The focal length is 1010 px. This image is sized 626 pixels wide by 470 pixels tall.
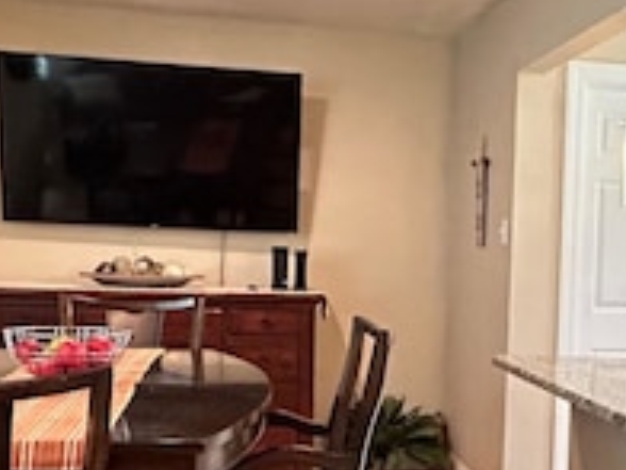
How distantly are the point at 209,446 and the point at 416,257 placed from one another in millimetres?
3432

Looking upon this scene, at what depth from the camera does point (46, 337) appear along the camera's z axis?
287 centimetres

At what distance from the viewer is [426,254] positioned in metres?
5.38

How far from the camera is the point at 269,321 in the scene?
4.83 m

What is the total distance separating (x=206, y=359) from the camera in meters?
3.17

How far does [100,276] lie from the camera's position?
5004mm

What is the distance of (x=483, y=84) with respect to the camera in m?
4.74

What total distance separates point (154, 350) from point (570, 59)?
1851 millimetres

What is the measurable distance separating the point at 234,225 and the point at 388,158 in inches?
34.0

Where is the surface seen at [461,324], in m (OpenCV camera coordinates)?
(0.76, 0.45, 5.03)

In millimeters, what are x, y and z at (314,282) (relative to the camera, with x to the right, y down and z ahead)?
(29, 255, 5318)

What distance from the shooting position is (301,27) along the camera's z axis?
530 centimetres

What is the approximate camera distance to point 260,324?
190 inches

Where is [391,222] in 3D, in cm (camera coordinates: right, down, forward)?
(43, -6, 536)

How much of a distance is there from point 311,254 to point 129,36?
137cm

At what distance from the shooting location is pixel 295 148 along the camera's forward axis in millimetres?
5178
